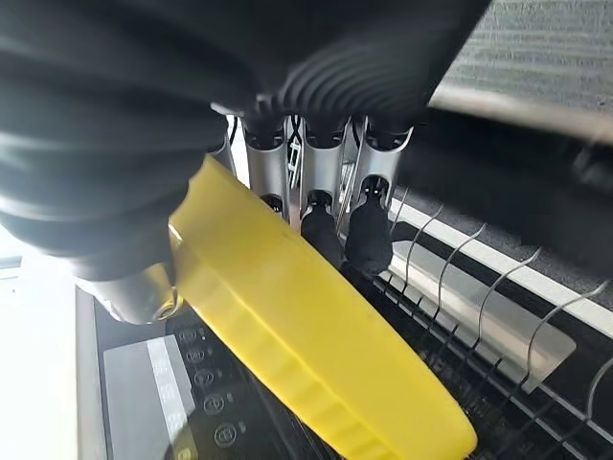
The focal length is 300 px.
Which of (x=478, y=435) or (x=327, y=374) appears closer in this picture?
(x=327, y=374)

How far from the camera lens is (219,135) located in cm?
6.0

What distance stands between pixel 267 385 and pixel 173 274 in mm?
44

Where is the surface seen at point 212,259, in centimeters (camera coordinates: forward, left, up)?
(8.4, 2.2, -0.4)

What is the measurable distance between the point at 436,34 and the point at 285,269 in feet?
0.210

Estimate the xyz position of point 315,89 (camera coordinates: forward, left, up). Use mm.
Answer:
(72, -6, 37)

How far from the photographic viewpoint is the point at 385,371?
8.9 centimetres

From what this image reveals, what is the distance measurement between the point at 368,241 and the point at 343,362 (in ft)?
0.203

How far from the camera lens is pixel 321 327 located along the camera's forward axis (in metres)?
0.087

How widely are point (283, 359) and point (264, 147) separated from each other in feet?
0.264

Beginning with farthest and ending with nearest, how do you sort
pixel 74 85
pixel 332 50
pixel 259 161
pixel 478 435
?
pixel 478 435 → pixel 259 161 → pixel 332 50 → pixel 74 85

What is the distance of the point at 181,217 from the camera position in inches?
3.32

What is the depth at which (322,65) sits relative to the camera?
0.065m

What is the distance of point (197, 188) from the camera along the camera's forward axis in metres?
0.087

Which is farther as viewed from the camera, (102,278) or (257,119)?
(257,119)

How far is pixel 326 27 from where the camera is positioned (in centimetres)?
5.5

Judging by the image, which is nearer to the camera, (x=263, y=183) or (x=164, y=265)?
(x=164, y=265)

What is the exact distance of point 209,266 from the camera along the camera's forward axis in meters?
0.084

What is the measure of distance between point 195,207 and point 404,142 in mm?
88

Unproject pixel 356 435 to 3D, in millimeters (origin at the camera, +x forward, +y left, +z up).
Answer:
(91, -19, -57)

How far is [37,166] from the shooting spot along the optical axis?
4.5 centimetres

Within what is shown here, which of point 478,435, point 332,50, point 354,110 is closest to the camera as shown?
point 332,50
